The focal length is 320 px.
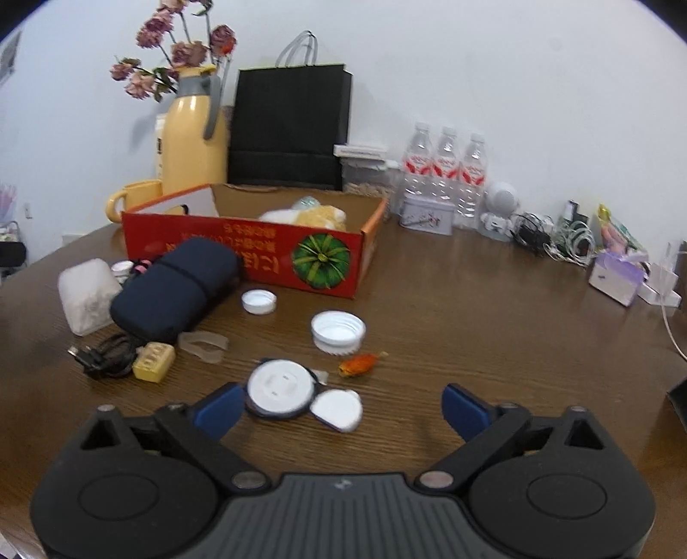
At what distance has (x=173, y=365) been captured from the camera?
21.3 cm

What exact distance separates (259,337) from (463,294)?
0.801ft

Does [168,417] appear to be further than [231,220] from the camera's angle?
No

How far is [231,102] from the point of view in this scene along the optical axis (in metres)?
0.661

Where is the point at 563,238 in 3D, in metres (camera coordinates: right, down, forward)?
(0.511, -0.167, 0.605)

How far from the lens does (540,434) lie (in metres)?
0.075

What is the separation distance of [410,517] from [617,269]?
0.625 meters

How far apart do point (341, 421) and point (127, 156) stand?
3.524ft

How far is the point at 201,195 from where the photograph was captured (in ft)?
1.654

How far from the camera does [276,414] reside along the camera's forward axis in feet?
0.589

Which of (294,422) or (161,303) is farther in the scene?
(161,303)

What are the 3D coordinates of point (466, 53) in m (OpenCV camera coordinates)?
(0.279, -0.587, 0.516)

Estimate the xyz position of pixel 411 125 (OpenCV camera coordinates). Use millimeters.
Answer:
(153, -423, 633)

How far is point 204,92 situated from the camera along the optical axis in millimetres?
461

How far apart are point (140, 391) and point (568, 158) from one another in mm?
902

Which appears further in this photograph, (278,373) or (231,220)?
(231,220)

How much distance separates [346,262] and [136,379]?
21.3 centimetres

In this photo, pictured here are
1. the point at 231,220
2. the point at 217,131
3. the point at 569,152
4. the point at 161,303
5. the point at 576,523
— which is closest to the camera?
the point at 576,523

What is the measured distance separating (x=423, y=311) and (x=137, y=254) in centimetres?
36.9

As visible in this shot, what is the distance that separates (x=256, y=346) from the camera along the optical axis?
0.804ft

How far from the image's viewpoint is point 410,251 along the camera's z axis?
0.487 meters

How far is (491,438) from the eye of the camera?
7.1 centimetres

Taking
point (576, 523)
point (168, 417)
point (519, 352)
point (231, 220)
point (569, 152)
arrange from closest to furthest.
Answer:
point (576, 523), point (168, 417), point (519, 352), point (231, 220), point (569, 152)
